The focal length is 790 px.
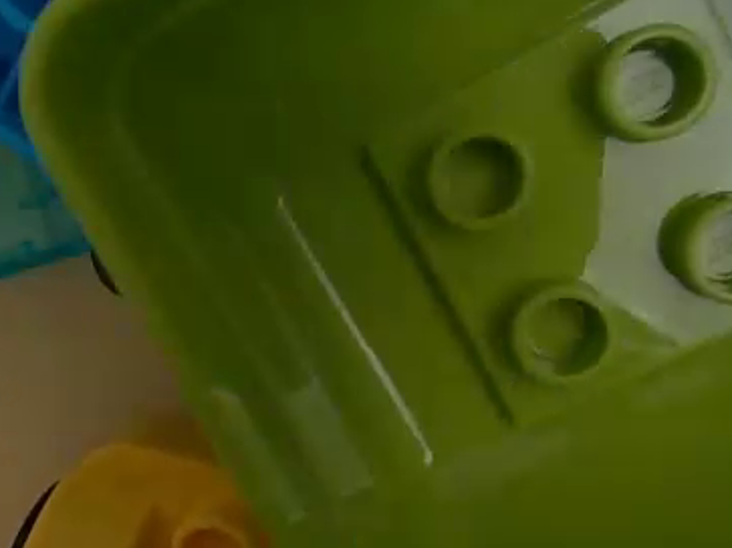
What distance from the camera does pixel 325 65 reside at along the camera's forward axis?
0.067m

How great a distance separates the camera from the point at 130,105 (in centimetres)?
5.7

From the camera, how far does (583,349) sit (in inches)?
3.02

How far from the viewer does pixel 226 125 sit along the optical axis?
6.6cm

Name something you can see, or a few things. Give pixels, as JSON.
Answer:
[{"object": "large green tub-shaped block", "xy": [378, 246]}]

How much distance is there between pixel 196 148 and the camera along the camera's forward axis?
0.064 metres

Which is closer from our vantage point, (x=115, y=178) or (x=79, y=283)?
(x=115, y=178)

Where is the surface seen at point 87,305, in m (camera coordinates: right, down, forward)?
(-0.036, 0.004, 0.100)

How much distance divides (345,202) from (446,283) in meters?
0.012

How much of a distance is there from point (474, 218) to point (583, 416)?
0.022 m

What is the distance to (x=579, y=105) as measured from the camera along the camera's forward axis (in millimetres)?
73

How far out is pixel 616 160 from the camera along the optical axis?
0.242 ft

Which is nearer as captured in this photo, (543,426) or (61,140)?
(61,140)

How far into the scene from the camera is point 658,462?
7.4 cm

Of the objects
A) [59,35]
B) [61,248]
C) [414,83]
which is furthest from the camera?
[61,248]

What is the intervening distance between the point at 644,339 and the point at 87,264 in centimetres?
6.6

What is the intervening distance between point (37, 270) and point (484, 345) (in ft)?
0.194

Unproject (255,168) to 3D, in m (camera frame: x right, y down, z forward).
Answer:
(-0.010, -0.009, 0.070)
